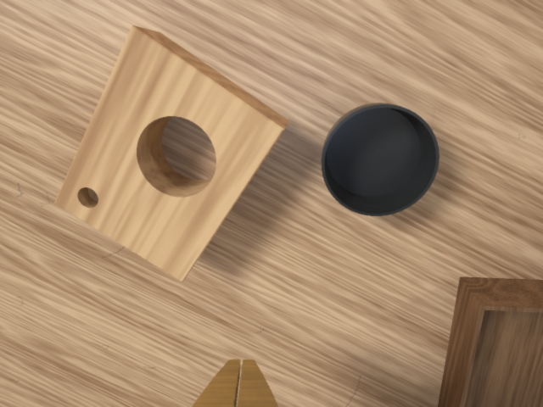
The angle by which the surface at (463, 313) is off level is 90°.
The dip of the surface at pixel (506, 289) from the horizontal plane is 90°.
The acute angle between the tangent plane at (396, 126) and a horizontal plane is 0°.
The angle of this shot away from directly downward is 21°.
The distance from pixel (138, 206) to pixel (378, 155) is 9 cm.
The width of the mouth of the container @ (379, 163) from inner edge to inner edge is 4 cm.
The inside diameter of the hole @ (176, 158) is 3 cm.
